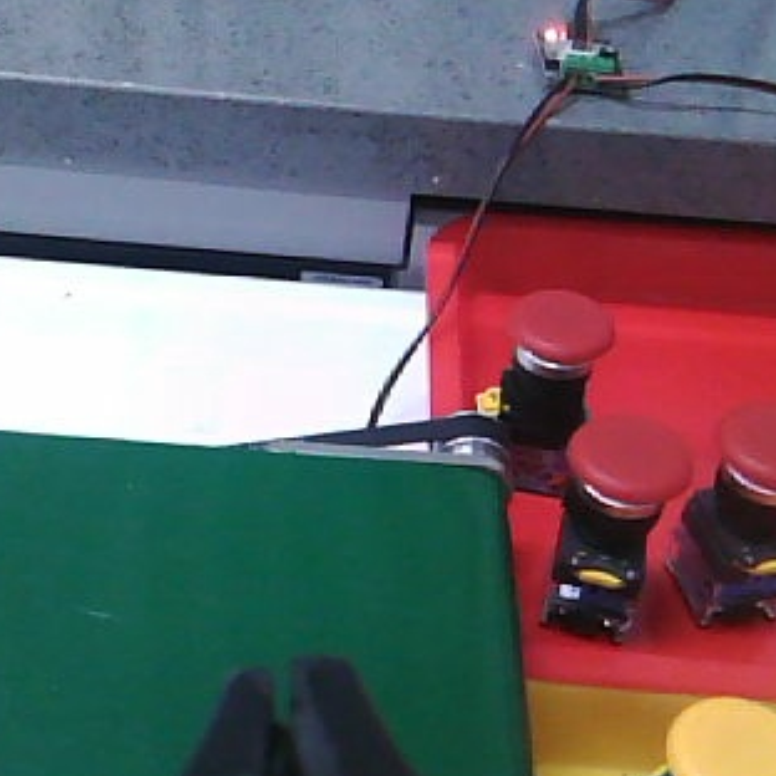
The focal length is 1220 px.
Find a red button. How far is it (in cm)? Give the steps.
Pixel: (635, 461)
Edge pixels: (568, 461), (690, 461)
Apparent size = 690 - 568 = 122 px
Physical size ≈ 3.7 cm
Distance = focal length * physical size / apparent size = 1220 * 3.7 / 122 = 37.0 cm
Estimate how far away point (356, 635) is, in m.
0.34
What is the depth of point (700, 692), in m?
0.38
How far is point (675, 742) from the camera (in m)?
0.31
